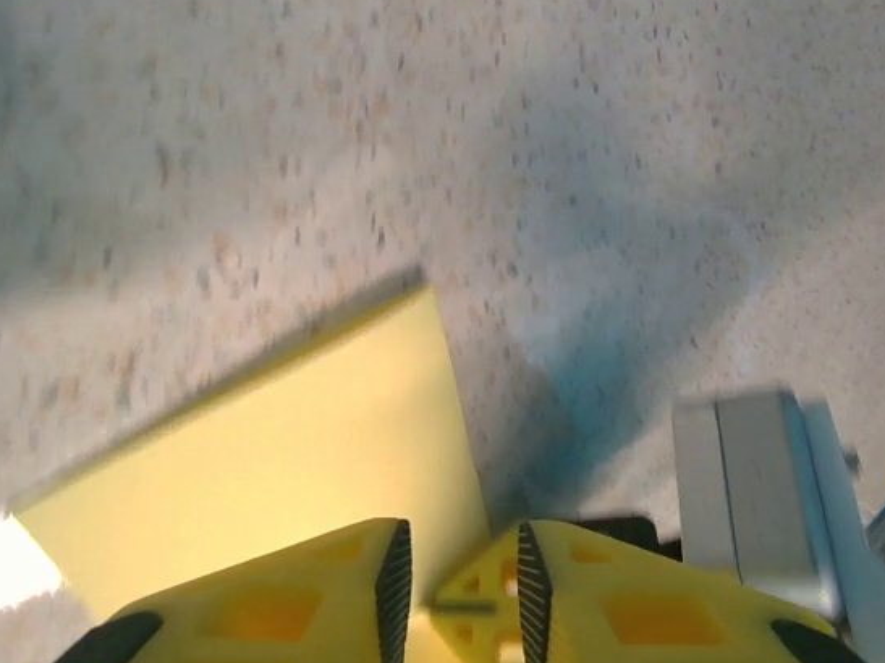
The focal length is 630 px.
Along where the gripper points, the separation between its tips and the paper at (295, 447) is 4.8 centimetres.
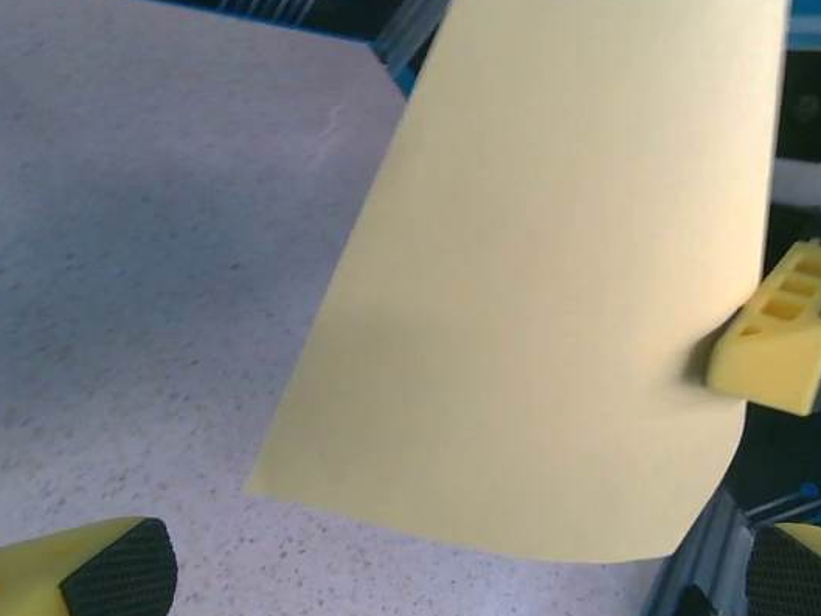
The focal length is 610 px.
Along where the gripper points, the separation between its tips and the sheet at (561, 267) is 7.5 centimetres.
